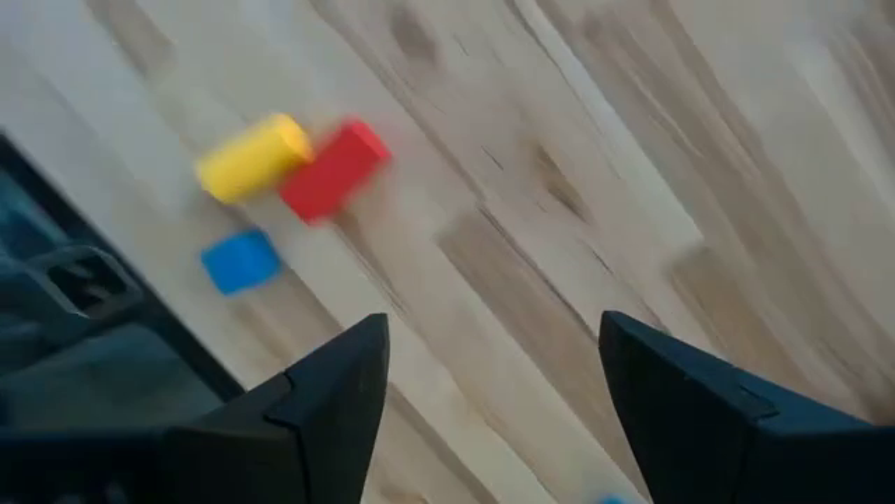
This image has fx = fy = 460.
For the fingertips to be even with the blue block at (x=241, y=259), the arm must advance 16 cm.
In the tool frame, the yellow cylinder at (x=269, y=151) is offset from the fingertips by 12 cm to the left, 2 cm up and 17 cm forward.
